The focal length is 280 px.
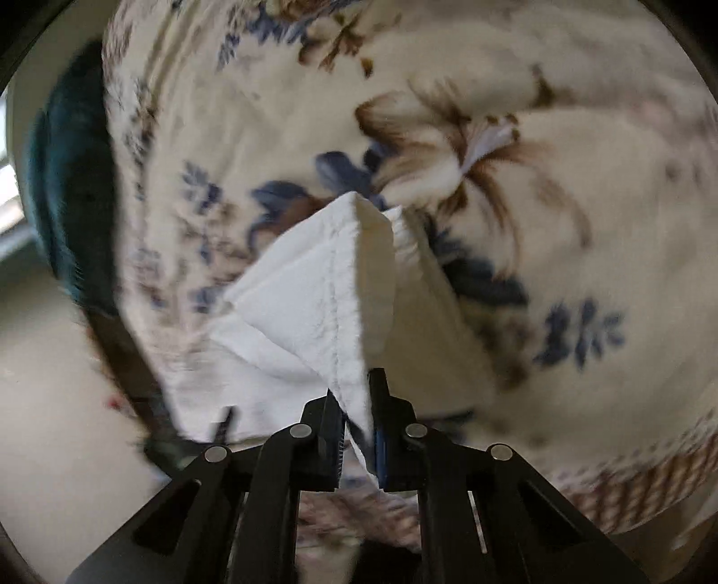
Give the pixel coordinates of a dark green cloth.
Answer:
(67,179)

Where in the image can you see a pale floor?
(45,404)

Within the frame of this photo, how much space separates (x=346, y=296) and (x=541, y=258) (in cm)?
12.8

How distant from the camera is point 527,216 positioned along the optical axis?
0.139 m

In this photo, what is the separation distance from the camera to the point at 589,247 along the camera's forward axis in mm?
125

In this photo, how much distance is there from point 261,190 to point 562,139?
242 mm

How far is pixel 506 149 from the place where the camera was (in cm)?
13.0

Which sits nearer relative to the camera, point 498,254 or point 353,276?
point 353,276

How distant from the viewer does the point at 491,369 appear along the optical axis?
0.591ft

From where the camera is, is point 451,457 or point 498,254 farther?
point 498,254

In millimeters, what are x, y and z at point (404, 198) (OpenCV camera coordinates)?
(31, -71, 174)

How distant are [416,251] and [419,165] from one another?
0.211 ft

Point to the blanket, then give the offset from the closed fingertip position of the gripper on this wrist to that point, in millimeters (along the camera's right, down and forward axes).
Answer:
(560, 202), offset (123, -99, -4)

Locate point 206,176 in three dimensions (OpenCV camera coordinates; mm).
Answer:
(-170, -145, 251)

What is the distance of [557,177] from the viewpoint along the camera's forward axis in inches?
4.73

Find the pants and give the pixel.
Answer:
[305, 306]

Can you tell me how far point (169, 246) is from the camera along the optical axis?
0.349 meters

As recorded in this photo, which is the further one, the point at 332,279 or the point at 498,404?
the point at 498,404

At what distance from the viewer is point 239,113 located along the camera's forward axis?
199 mm

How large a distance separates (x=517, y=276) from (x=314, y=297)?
0.129m

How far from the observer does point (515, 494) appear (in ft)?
0.154
